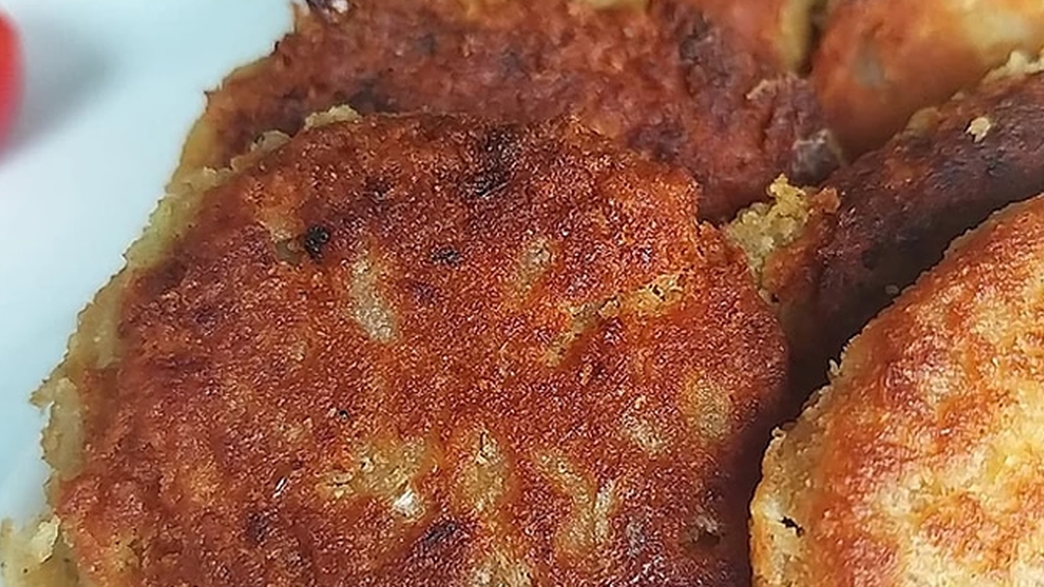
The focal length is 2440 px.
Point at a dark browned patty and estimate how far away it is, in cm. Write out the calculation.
Position in the image: (535, 81)
Endpoints: (237, 72), (818, 113)
Size in pixels = √((818 − 237)² + (113 − 72)²) = 582 px
Physical size ≈ 6.2 cm
Distance = focal length × physical size / size in pixels = 2440 × 6.2 / 582 = 26.0 cm
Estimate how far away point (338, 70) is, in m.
0.261
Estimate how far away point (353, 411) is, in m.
0.229
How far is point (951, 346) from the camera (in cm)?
22.2
